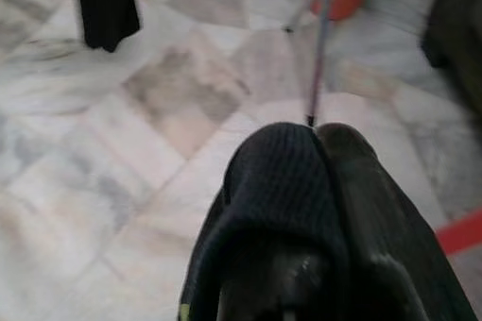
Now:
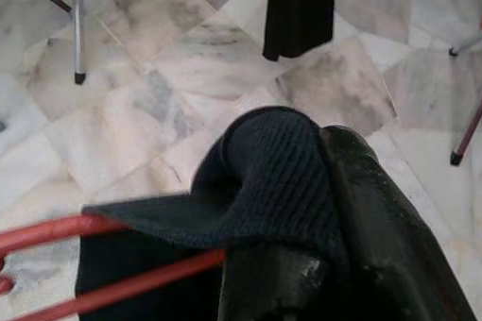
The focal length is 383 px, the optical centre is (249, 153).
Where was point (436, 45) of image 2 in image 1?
[272, 25]
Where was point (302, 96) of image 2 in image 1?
[155, 94]
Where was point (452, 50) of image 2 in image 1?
[286, 27]
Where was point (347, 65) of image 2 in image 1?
[194, 57]
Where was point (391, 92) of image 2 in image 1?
[241, 73]
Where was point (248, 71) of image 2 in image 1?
[91, 80]
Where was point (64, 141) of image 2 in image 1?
out of view
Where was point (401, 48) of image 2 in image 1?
[241, 33]
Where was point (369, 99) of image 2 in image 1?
[222, 84]
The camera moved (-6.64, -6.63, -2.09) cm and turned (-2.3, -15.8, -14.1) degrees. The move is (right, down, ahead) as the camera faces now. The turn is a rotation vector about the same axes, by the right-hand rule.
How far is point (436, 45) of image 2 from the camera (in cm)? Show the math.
In image 1: (272, 25)
Lens distortion: small
Without the rotation = (272, 25) rotated by (2.3, 15.8, 14.1) degrees = (419, 22)
Shift in y = 22 − 45 = -23 px
Pixels from centre = 22 − 153 = -131 px
Depth = (focal length × move down − pixels from centre × move ahead) ÷ shift = (383 × (-6.63) − (-131) × (-2.09)) ÷ (-23) = (-2539.29 − 273.79) ÷ (-23) = -2813.08 ÷ (-23) = 122.3 cm
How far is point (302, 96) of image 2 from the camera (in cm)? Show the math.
In image 1: (155, 94)
Lens distortion: small
Without the rotation = (155, 94) rotated by (2.3, 15.8, 14.1) degrees = (280, 72)
Shift in y = 72 − 96 = -24 px
Pixels from centre = 72 − 153 = -81 px
Depth = (focal length × move down − pixels from centre × move ahead) ÷ shift = (383 × (-6.63) − (-81) × (-2.09)) ÷ (-24) = (-2539.29 − 169.29) ÷ (-24) = -2708.58 ÷ (-24) = 112.9 cm
